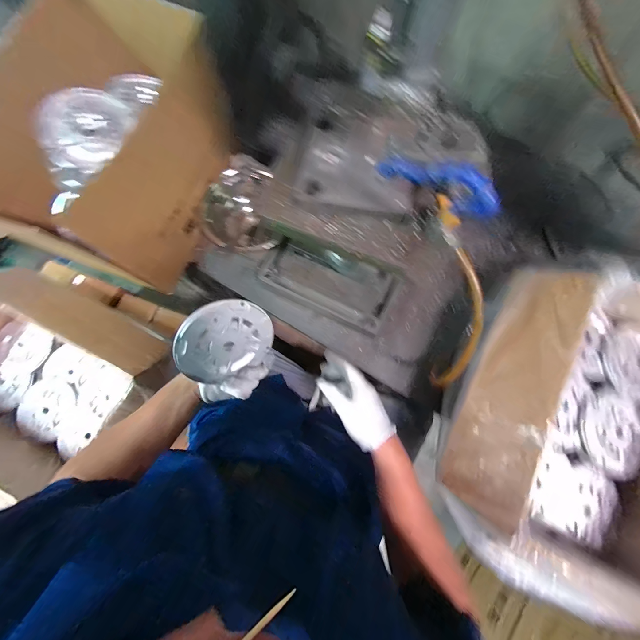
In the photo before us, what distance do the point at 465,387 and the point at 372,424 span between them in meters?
0.22

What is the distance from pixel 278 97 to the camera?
0.80 metres

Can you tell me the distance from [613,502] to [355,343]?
52.3 centimetres

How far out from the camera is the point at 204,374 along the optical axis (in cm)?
41.6

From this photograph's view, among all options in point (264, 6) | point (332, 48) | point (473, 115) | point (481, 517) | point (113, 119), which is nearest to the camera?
point (481, 517)

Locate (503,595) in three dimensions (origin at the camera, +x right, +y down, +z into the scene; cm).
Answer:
(52.8, 79.0, 82.0)

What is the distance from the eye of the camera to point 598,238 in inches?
30.41

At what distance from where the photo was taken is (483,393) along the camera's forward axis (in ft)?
1.58

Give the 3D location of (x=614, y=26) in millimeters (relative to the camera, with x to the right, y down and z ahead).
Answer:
(701, -700, 681)

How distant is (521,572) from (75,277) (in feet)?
3.92

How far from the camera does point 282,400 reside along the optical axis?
23.00 inches

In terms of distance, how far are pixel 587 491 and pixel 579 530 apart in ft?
0.21

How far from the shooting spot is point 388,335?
0.69 meters

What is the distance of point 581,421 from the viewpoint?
51.6 cm

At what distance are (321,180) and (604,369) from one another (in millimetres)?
617

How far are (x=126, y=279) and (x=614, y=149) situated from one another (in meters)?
1.34

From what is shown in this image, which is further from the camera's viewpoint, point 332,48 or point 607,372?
point 332,48

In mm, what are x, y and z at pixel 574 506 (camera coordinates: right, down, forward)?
(441, 323, 496)

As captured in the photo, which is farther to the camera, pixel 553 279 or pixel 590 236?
pixel 590 236

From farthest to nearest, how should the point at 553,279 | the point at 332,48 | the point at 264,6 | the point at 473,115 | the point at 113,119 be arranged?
the point at 473,115 > the point at 332,48 > the point at 264,6 > the point at 553,279 > the point at 113,119

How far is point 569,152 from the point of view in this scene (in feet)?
2.63

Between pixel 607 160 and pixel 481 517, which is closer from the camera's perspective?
pixel 481 517

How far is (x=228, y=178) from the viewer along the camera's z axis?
0.68 meters
